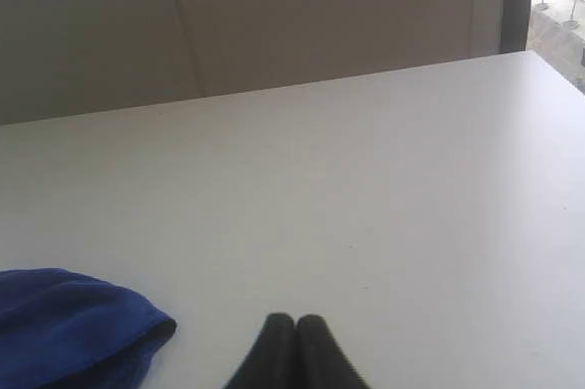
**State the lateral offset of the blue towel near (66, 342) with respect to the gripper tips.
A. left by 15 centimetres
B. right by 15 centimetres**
A

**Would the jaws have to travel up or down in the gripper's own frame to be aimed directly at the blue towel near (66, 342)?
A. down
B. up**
A

